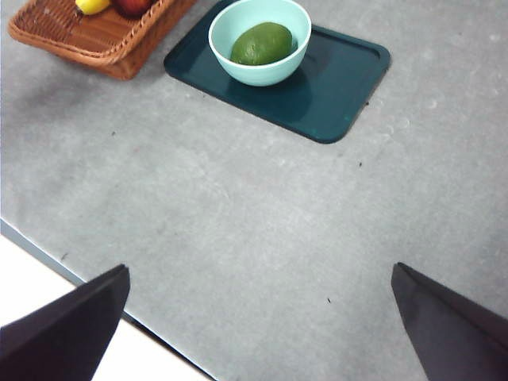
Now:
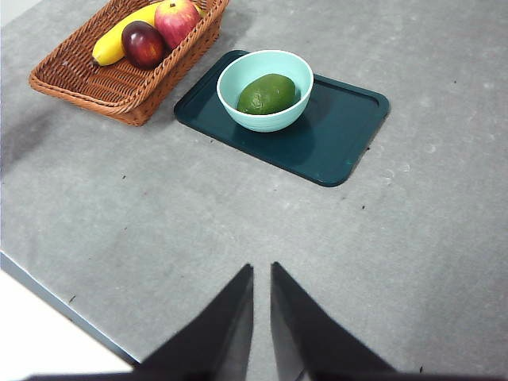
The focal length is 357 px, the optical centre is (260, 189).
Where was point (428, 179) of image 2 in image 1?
[428, 136]
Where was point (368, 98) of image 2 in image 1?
[369, 51]
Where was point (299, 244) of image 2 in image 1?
[294, 201]
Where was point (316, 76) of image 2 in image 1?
[314, 26]
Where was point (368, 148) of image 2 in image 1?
[367, 103]
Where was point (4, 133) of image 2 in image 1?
out of view
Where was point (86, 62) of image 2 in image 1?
[70, 10]
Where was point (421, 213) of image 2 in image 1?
[419, 170]
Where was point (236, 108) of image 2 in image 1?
[230, 58]
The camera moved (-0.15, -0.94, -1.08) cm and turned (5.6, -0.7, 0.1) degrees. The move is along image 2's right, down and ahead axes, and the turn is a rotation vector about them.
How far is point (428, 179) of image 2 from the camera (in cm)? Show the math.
Match in image 1: (428, 136)
Lens distortion: small
With the camera's turn undone = (428, 136) rotated by (-5.6, 0.7, -0.1) degrees = (432, 171)
Shift in y = 171 - 179 = -8 px, too small to triangulate
Estimated depth ~ 41.4 cm
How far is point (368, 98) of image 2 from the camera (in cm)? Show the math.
Match in image 1: (369, 51)
Lens distortion: small
With the camera's turn undone = (369, 51) rotated by (-5.6, 0.7, -0.1) degrees = (370, 89)
Shift in y = 89 - 98 = -9 px, too small to triangulate
Estimated depth ~ 48.6 cm
